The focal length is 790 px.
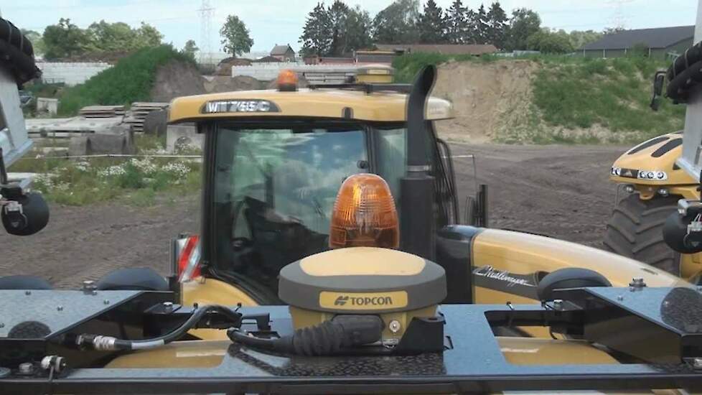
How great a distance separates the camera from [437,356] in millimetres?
1888

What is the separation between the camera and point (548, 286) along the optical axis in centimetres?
284

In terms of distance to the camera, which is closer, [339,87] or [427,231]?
[427,231]

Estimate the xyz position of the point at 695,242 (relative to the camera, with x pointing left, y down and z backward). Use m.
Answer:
(-1.03, 0.13, -2.36)

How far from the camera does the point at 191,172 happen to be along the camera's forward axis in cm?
1773

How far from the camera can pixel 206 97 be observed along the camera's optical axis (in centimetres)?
391

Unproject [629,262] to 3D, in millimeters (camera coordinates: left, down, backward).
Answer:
(-1486, 346, -4215)

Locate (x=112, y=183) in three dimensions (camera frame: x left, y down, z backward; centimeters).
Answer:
(494, -29, -1639)

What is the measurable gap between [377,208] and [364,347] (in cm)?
38

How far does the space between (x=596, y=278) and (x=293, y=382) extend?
4.93ft

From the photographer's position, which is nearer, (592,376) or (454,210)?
(592,376)

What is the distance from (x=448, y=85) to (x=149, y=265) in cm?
3219

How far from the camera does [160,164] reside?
18.4 m

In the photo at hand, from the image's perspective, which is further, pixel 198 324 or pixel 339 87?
pixel 339 87

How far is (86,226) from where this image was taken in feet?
43.4

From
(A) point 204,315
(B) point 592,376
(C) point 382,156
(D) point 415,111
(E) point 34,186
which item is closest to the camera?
(B) point 592,376

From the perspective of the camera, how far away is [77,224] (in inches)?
527

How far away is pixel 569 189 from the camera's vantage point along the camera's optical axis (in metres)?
18.7

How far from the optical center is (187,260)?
4395mm

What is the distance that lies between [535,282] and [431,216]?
5.41ft

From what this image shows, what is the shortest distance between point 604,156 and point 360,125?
2343 cm

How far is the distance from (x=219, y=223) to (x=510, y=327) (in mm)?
1890

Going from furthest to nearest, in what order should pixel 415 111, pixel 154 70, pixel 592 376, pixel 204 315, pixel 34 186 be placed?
pixel 154 70, pixel 34 186, pixel 415 111, pixel 204 315, pixel 592 376
